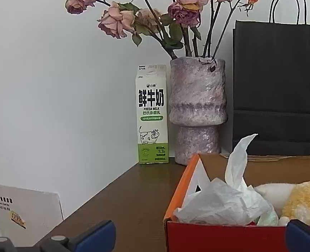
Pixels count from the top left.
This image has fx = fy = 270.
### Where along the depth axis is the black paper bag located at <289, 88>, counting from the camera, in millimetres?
516 mm

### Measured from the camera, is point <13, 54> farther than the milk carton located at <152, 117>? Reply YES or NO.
YES

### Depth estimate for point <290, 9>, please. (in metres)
0.578 m

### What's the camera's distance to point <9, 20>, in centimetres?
86.9 cm

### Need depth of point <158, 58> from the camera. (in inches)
27.9 in

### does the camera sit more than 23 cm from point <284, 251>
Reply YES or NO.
NO

